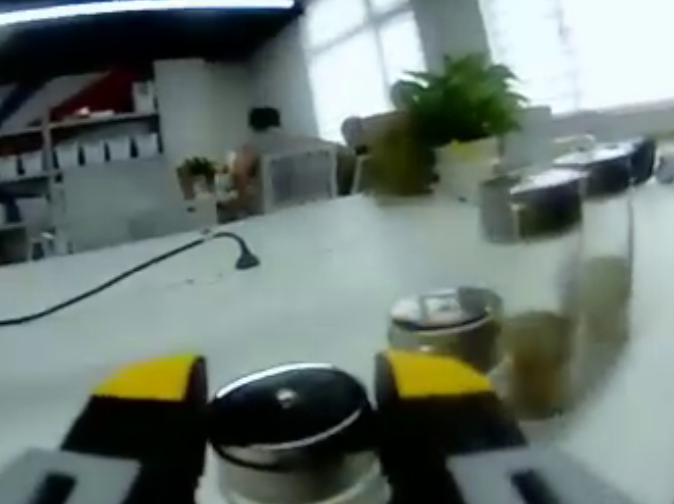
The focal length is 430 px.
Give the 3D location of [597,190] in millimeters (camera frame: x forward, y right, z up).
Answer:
(215, 153, 28)

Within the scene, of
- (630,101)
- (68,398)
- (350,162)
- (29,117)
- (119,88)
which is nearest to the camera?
(68,398)

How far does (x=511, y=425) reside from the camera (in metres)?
0.082

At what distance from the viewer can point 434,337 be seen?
0.140 metres

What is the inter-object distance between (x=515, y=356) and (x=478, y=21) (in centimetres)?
299.2

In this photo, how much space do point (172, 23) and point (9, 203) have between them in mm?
3027

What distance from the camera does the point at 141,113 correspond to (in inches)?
184.26

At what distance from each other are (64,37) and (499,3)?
4.729 metres

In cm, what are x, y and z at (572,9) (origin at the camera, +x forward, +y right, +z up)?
(196.3, 146.9, 134.5)

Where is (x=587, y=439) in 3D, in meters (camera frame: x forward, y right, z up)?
(0.169, 0.122, -0.098)

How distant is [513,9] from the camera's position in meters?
2.290

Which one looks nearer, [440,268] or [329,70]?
[440,268]

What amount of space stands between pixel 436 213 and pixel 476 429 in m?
0.814

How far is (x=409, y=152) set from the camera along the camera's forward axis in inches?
44.57

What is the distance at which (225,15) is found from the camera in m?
4.536

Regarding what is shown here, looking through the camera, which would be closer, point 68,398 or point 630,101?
point 68,398

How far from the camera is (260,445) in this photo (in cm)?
10.0

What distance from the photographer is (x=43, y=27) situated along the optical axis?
3.409m

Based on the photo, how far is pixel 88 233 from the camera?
134.6cm

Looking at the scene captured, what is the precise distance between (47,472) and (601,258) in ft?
0.844

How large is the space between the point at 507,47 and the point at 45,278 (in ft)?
9.230

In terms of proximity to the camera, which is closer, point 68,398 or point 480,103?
point 68,398

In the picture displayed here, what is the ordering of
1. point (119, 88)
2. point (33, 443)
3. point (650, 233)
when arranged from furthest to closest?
point (119, 88) → point (650, 233) → point (33, 443)
